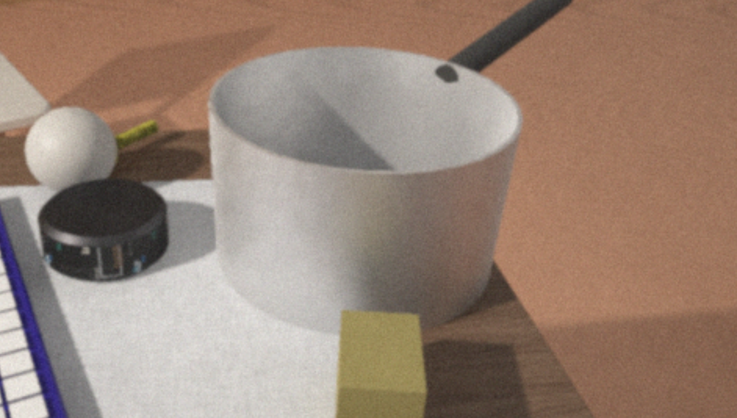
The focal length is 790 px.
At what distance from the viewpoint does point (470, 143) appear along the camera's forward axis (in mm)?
578

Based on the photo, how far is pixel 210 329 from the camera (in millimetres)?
476

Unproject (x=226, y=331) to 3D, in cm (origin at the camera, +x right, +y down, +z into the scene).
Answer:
(-8.7, 7.4, 47.6)

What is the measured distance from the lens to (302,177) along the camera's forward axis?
42.7cm

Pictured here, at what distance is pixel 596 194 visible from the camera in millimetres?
2333

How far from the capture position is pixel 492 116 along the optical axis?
0.550 meters

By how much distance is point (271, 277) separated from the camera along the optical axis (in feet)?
1.558

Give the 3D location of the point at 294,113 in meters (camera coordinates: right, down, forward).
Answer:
(-0.057, -0.073, 0.598)

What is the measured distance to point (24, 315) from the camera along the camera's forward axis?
451 millimetres

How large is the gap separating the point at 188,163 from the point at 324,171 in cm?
26.6

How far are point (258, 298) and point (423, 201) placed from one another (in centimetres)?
12.8

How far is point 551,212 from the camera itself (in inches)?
87.69
